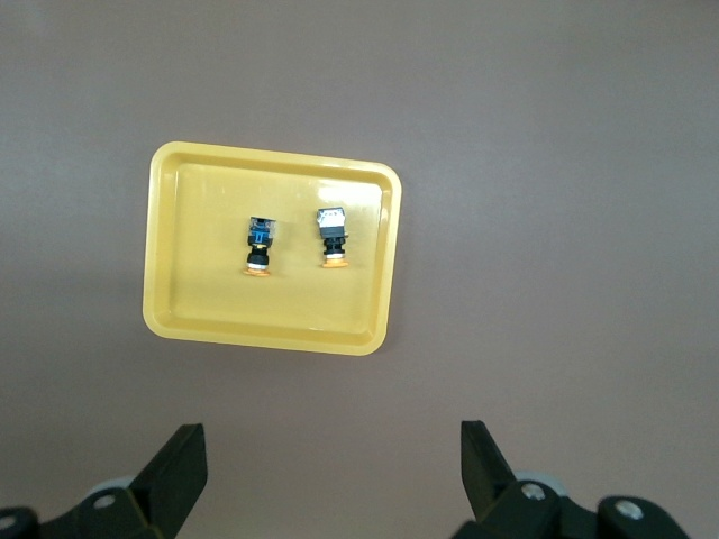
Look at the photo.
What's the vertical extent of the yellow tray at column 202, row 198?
approx. 25 mm
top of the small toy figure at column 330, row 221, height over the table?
approx. 30 mm
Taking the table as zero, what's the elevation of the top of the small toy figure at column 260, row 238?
approx. 34 mm
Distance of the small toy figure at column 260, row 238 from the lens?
approx. 570 mm
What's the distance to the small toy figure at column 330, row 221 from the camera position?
approx. 575 mm
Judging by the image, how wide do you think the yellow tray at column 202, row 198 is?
approx. 329 mm
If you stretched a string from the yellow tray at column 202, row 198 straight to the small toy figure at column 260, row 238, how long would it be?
approx. 107 mm
